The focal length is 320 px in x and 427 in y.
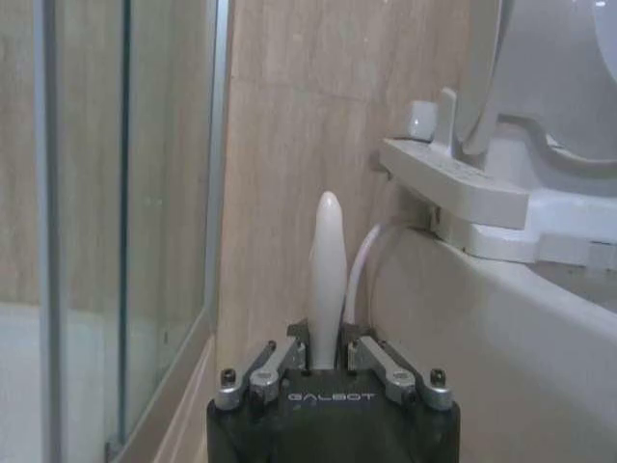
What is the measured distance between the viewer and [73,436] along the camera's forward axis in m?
0.333

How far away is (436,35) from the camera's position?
74.5 cm

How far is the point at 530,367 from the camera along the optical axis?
0.304 metres

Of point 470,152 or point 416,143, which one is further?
point 416,143

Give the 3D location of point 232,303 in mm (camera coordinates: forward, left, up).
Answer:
(738, 187, -122)

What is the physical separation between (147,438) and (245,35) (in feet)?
2.032

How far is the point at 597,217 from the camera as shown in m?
0.445

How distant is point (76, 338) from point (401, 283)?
1.513 feet

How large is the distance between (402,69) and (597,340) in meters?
0.611

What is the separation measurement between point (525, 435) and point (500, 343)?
68mm

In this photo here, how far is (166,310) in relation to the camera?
51.8cm

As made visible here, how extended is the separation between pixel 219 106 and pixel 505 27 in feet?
1.781

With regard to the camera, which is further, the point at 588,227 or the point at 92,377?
the point at 588,227

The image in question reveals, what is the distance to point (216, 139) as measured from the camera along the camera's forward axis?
2.324ft

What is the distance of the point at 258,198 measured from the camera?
72.7 cm

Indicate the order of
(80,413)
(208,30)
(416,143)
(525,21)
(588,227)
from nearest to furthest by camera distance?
(80,413) < (525,21) < (588,227) < (416,143) < (208,30)

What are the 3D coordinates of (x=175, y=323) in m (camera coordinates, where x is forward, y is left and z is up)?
(0.567, 0.247, -0.122)

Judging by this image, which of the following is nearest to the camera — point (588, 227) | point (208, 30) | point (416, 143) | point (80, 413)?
point (80, 413)

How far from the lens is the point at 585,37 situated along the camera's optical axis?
0.388 m

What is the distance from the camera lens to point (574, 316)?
275 mm

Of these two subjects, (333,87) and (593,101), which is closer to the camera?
(593,101)

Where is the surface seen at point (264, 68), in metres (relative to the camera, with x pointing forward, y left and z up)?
(0.713, 0.108, 0.282)

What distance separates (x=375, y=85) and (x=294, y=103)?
197 mm
